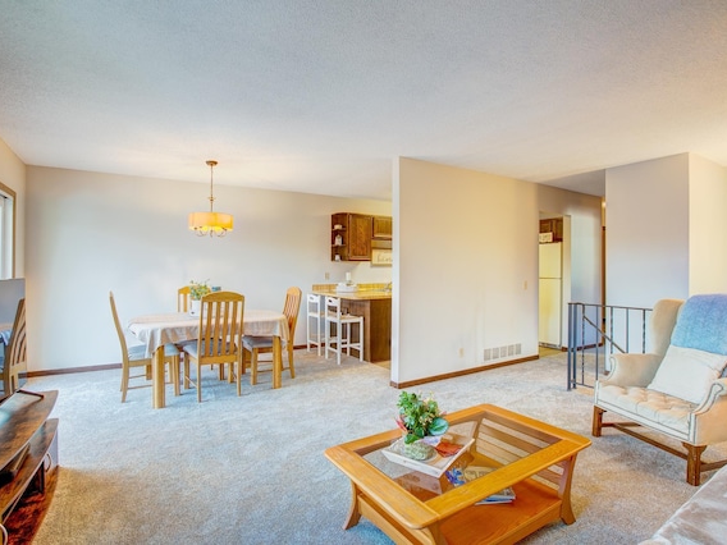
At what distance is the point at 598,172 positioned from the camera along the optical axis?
489 centimetres

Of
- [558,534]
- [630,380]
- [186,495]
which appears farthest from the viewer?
[630,380]

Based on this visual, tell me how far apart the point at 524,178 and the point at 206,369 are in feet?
15.6

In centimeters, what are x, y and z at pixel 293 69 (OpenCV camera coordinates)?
(-41, -118, 235)

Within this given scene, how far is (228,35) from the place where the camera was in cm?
200

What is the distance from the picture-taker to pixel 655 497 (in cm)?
219

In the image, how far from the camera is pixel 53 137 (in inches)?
140

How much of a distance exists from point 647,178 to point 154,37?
4793 millimetres

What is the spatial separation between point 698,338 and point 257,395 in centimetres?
361

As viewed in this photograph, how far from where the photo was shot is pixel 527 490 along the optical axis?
2033mm

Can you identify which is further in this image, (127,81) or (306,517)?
(127,81)

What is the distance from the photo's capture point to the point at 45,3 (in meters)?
1.75

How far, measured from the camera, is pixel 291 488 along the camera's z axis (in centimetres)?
229

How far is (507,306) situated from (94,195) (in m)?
5.34

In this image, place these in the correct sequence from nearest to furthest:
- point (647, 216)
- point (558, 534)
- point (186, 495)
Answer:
point (558, 534) → point (186, 495) → point (647, 216)

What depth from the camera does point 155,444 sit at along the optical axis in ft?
9.37

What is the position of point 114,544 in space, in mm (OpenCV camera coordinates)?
(-1123, 1227, 1818)

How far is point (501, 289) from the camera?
521 cm

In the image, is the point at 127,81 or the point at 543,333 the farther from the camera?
the point at 543,333

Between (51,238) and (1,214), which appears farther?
(51,238)

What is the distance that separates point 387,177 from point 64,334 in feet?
14.1

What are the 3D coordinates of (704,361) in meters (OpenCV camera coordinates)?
(2.24, 0.59, 2.65)

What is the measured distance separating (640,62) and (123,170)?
16.7ft
